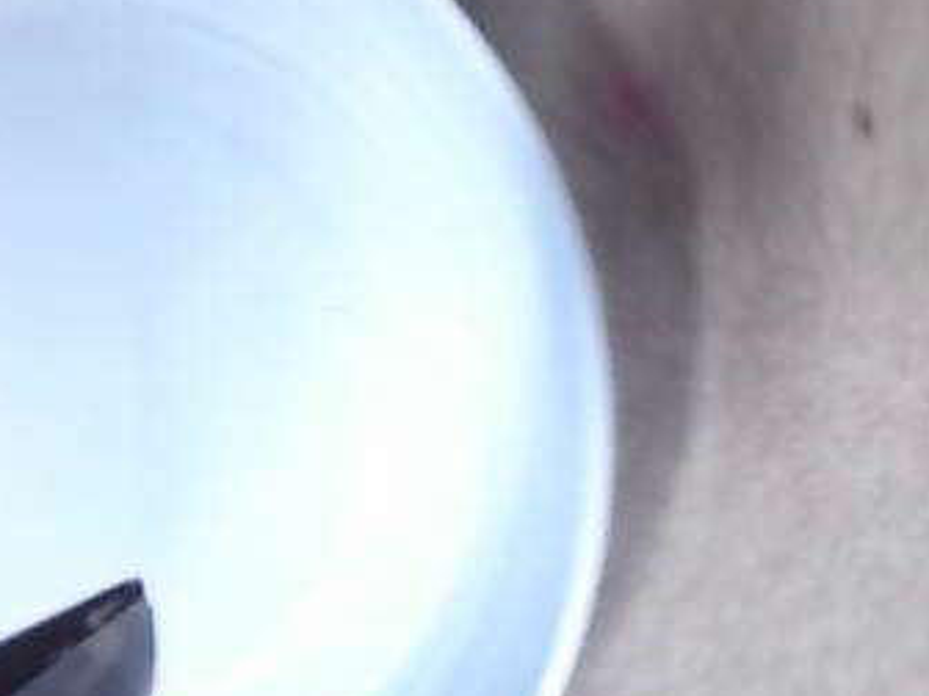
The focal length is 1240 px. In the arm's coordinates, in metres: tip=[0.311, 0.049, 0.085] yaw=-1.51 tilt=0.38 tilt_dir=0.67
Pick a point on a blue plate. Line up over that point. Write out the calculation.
Blue plate: at (117, 385)
Going straight down, the gripper lands at: (705, 508)
Error right in the image ≈ -0.106 m
Error up in the image ≈ 0.017 m
Image right, in the arm's axes = (cos(yaw), sin(yaw)) = (cos(-1.51), sin(-1.51)) = (0.061, -0.998)
Image up, in the arm's axes = (-sin(yaw), cos(yaw)) = (0.998, 0.061)
Move = error right × image right + error up × image up = -0.106 × (0.061, -0.998) + 0.017 × (0.998, 0.061) = (0.011, 0.107) m
Goal = tip + move = (0.311, 0.049) + (0.011, 0.107) = (0.322, 0.156) m
Distance to move = √(0.011² + 0.107²) = 0.108 m
Lined up before the move (within 0.02 m)? 0.108 ≥ 0.02, so no
